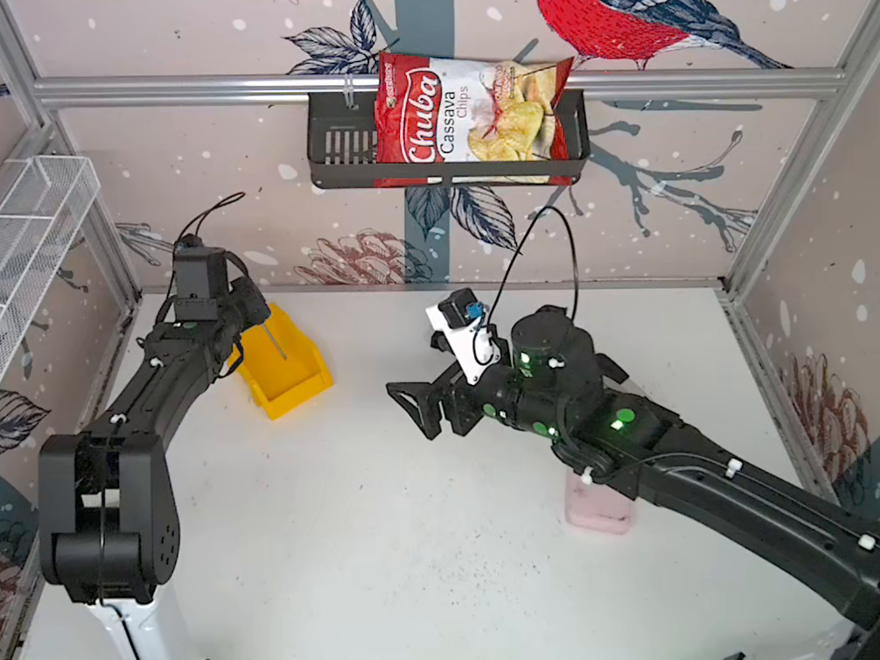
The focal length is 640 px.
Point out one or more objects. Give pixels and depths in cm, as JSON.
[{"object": "red cassava chips bag", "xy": [464, 109], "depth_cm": 88.7}]
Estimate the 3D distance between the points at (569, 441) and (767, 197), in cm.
81.5
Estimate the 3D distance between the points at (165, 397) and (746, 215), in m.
1.065
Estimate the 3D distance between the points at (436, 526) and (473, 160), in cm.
52.9
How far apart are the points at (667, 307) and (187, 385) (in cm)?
93.0
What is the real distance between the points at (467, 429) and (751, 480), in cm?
27.0
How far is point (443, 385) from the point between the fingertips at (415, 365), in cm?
9.7
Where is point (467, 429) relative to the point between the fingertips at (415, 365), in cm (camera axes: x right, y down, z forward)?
5.4, 6.5, -6.9
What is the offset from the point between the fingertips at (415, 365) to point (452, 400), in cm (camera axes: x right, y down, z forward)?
3.6, 3.1, -10.1
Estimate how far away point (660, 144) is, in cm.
105.3
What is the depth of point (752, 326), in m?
1.229
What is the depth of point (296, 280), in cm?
127.3
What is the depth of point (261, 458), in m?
1.006
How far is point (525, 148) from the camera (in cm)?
89.3
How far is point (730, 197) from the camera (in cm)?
112.7
